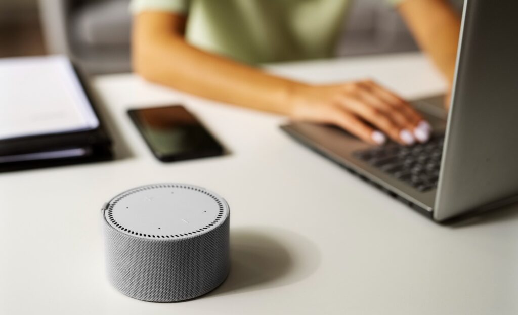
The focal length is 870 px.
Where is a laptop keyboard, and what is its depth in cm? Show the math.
Location: (408, 162)
Edge pixels: (354, 154), (439, 165)
Size in the image = √((439 - 354)² + (165 - 154)²) = 86 px
Actual size ≈ 8.7 cm
Depth = focal length · actual size / size in the image = 870 · 8.7 / 86 = 88.0 cm
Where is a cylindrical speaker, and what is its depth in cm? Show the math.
Location: (166, 241)
Edge pixels: (105, 244), (227, 238)
Size in the image = √((227 - 105)² + (244 - 238)²) = 122 px
Actual size ≈ 9.8 cm
Depth = focal length · actual size / size in the image = 870 · 9.8 / 122 = 69.9 cm
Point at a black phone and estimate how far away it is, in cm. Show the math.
Location: (174, 133)
Edge pixels: (128, 113), (222, 153)
Size in the image = √((222 - 128)² + (153 - 113)²) = 102 px
Actual size ≈ 11.3 cm
Depth = focal length · actual size / size in the image = 870 · 11.3 / 102 = 96.4 cm
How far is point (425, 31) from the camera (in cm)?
129.0
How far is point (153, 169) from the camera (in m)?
0.888
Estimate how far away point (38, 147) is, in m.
0.876
